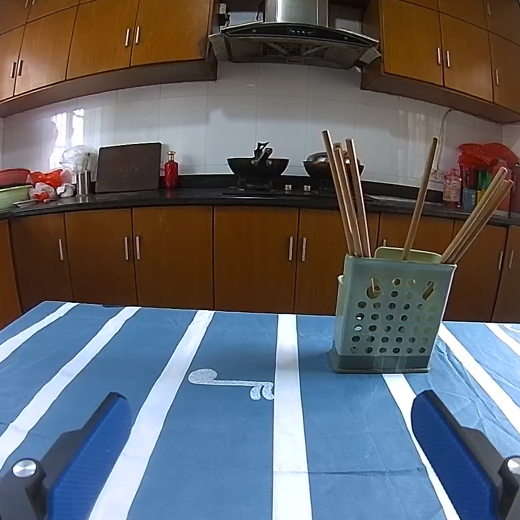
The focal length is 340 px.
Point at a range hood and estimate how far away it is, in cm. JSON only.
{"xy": [293, 31], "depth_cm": 126.8}
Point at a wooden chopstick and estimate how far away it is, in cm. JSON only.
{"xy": [367, 244], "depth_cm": 34.0}
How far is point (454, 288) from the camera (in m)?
1.63
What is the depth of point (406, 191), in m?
1.99
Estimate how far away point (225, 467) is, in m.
0.25
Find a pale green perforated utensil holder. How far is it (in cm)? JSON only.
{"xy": [391, 302], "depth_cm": 36.7}
